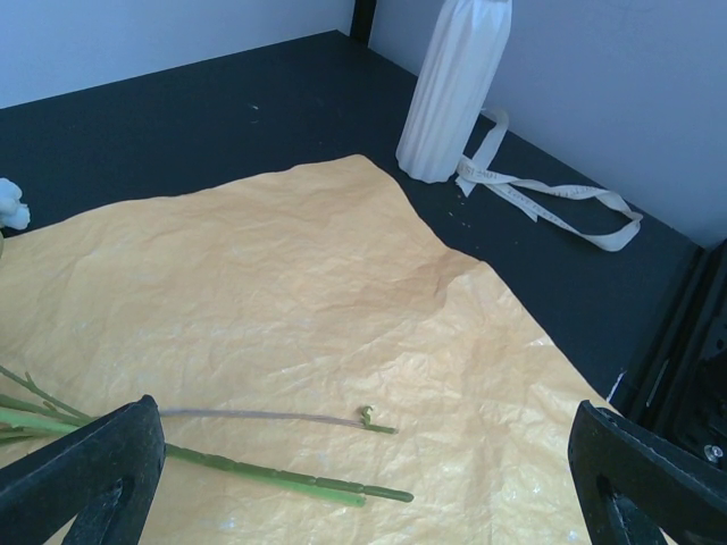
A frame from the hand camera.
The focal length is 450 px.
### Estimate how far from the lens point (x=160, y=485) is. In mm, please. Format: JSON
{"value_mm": 297}

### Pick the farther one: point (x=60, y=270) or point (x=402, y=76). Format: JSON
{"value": "point (x=402, y=76)"}

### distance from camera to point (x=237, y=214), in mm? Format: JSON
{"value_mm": 473}

